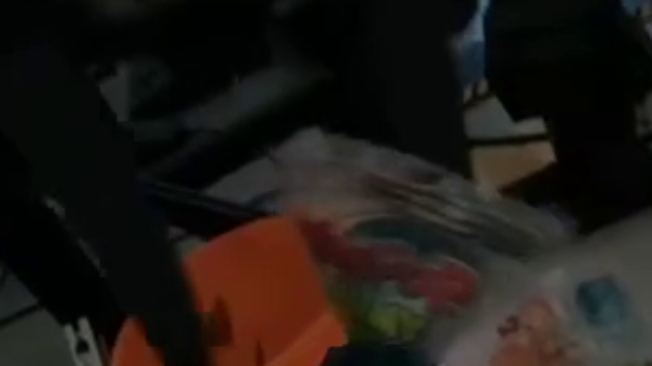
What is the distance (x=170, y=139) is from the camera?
79.9 cm

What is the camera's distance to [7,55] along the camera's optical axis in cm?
11.4

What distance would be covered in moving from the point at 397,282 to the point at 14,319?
2.990 m

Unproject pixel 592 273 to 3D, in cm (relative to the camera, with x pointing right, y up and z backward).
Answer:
(16.9, -5.8, -44.6)

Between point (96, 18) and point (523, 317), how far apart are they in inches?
14.20

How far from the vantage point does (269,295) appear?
1.460 ft

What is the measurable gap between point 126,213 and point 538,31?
0.367 meters

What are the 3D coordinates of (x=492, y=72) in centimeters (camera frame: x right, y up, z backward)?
(10.2, 6.7, -44.3)

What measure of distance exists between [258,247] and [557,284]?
193 millimetres

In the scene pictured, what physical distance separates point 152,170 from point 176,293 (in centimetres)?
69.7

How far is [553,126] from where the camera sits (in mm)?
475

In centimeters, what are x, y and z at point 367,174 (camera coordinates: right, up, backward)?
(0.6, 0.1, -10.9)

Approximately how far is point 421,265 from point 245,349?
14.30 inches

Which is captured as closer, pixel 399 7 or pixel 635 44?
pixel 399 7

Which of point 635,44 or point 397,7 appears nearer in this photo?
point 397,7

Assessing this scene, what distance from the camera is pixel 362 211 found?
0.108 metres

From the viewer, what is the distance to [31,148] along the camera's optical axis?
0.360ft

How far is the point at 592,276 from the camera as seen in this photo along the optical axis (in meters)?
0.444

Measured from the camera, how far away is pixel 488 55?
442mm

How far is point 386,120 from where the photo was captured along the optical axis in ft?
0.358
